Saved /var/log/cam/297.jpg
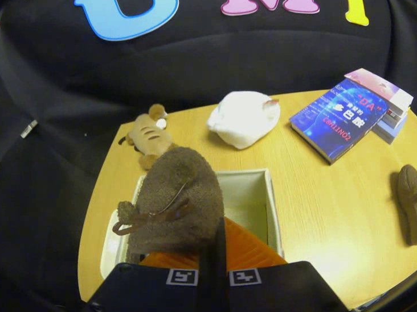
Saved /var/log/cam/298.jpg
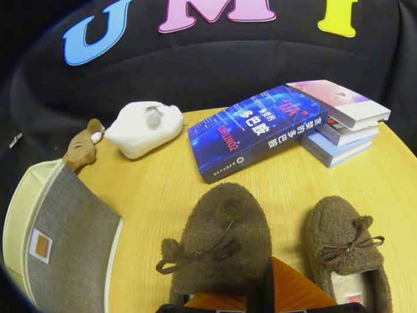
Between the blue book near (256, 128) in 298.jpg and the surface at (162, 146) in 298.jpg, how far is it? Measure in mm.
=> 251 millimetres
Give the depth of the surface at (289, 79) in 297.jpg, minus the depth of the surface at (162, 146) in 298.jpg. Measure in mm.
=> 112 millimetres
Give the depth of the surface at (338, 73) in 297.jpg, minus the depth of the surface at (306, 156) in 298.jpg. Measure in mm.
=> 217 millimetres
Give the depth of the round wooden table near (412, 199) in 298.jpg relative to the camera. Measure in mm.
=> 199 millimetres
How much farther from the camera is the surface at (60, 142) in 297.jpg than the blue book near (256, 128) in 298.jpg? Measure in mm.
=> 318 millimetres
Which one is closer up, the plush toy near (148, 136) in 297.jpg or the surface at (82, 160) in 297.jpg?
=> The plush toy near (148, 136) in 297.jpg
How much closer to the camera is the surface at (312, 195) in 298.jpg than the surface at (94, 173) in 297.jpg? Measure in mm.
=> 545 millimetres
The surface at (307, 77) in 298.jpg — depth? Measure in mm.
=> 586 millimetres
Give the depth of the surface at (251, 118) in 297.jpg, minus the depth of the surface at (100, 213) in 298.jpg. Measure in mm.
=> 126 millimetres
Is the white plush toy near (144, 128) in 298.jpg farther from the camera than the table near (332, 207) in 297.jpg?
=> Yes
